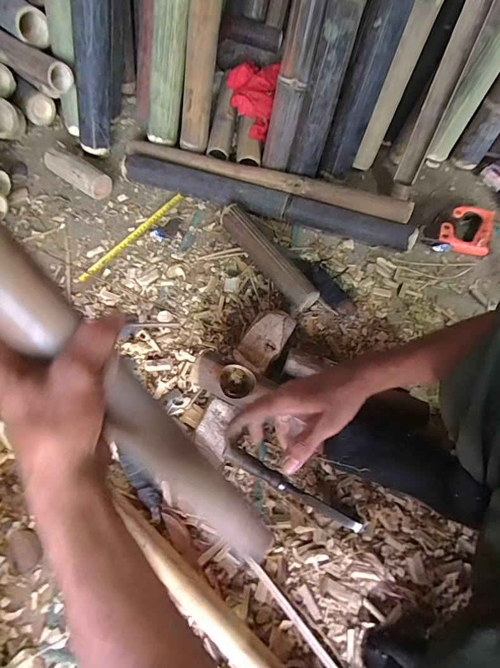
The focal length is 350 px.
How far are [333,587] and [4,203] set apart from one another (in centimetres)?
95.2

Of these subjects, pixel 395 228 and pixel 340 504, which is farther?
pixel 395 228

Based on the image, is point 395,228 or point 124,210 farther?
point 124,210

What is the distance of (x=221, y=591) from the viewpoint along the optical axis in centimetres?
52.0

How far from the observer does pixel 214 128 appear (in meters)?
0.844

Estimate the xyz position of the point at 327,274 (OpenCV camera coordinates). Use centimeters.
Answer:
(16.0, -12.4, 73.4)

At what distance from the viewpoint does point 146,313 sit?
0.704 meters

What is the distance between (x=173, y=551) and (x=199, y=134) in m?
0.821

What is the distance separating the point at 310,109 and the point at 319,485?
0.698m

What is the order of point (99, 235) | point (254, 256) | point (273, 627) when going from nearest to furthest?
point (273, 627), point (254, 256), point (99, 235)

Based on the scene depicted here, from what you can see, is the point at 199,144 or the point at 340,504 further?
the point at 199,144

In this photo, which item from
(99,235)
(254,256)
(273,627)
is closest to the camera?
(273,627)

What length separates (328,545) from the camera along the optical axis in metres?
0.549

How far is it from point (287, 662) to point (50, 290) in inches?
22.48

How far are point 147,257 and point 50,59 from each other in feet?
1.397

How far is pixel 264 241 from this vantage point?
695 millimetres

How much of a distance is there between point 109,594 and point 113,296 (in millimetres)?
594

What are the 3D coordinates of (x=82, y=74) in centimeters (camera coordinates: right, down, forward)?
(-34.1, -52.8, 72.3)

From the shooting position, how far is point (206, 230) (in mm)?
779

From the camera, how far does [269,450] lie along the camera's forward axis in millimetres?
606

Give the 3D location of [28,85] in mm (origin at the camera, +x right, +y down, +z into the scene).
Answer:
(-512, -573, 821)

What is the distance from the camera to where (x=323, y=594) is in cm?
52.6

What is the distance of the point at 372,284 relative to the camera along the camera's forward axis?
28.89 inches
